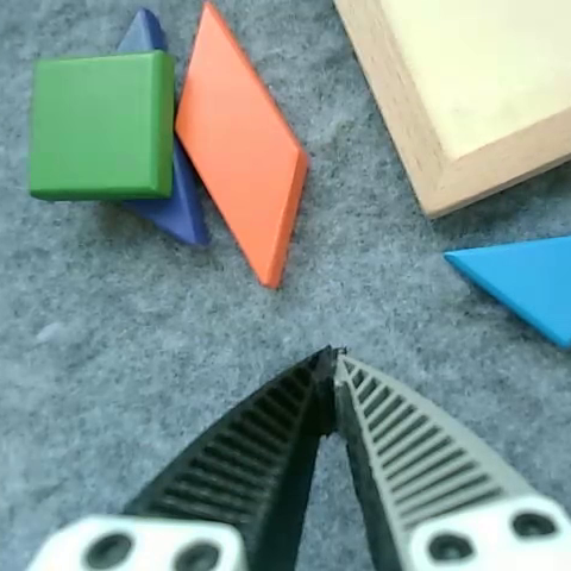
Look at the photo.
[request] The orange parallelogram @ column 239, row 143 is how far from the camera?
A: 0.211 m
B: 0.129 m
[reply] B
[request] Am I right that the green square @ column 104, row 125 is wider than 0.08 m?
A: Yes
B: No
[reply] B
[request] Give an estimate of the distance between the green square @ column 104, row 125 and the orange parallelogram @ column 239, row 143.
A: 0.032 m
B: 0.016 m
[reply] A
